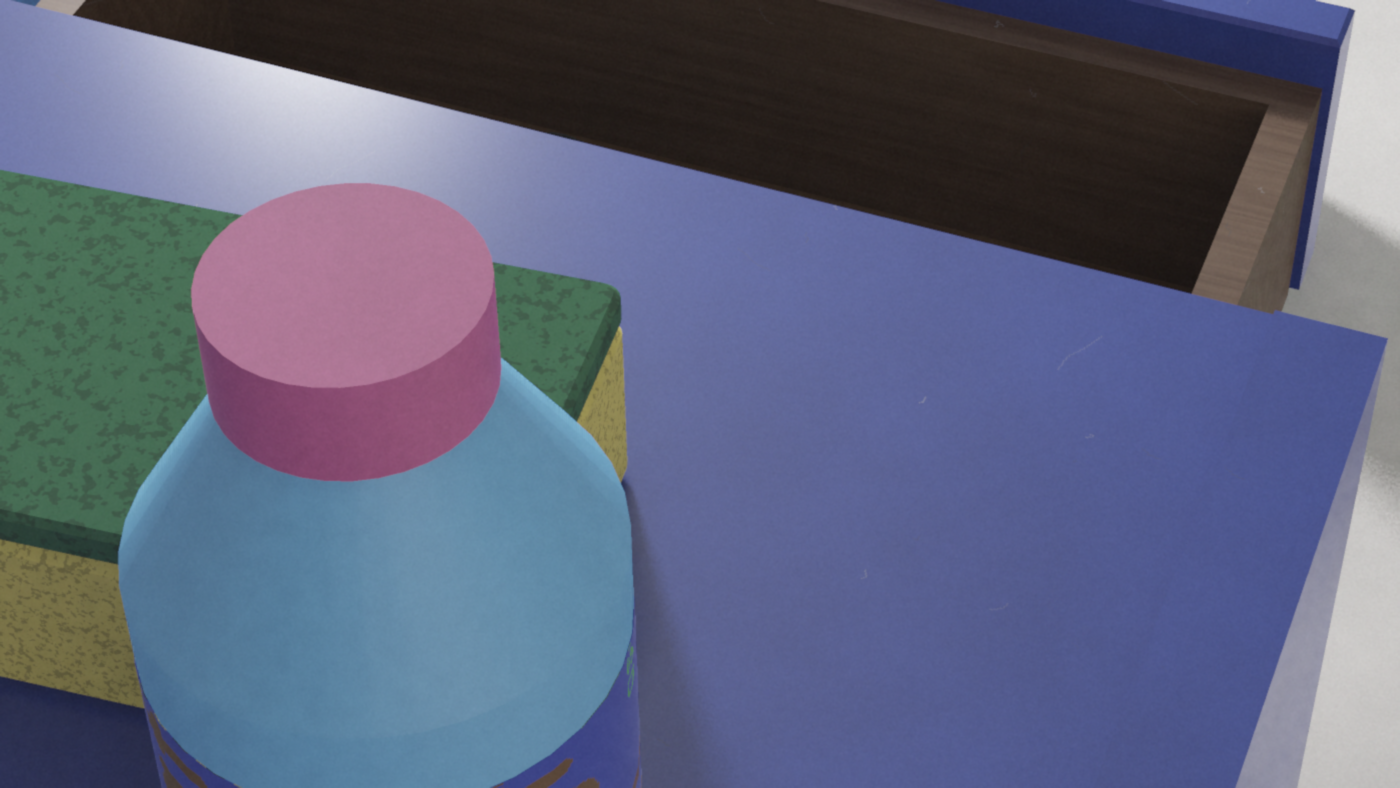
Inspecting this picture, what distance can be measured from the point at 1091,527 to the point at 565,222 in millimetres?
104

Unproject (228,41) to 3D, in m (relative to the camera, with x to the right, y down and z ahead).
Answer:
(-0.100, -0.075, 0.654)

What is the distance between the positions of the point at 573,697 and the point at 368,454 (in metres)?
0.039

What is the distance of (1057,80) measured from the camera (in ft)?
1.903

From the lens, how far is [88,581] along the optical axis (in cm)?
40.8

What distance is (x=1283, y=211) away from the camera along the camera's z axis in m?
0.559

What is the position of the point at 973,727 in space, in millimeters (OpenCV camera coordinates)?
(38, 46, 423)

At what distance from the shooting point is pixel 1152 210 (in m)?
0.593

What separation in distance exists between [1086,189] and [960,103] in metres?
0.030

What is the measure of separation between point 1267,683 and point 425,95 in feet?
0.909

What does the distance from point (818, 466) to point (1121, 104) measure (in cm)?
14.9

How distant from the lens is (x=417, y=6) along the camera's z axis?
2.065 feet

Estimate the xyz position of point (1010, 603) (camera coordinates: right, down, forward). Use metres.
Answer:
(0.044, 0.030, 0.439)

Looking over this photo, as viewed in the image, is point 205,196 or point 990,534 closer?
point 990,534

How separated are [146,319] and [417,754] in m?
0.132

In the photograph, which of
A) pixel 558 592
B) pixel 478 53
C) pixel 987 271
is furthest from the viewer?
pixel 478 53

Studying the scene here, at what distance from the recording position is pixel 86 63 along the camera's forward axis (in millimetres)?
528

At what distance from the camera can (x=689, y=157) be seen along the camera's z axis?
2.065 feet

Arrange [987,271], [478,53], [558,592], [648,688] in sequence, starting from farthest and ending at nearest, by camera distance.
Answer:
[478,53] > [987,271] > [648,688] > [558,592]

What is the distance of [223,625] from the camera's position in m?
0.314

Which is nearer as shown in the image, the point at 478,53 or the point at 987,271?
the point at 987,271

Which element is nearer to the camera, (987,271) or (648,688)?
(648,688)

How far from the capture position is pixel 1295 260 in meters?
0.598
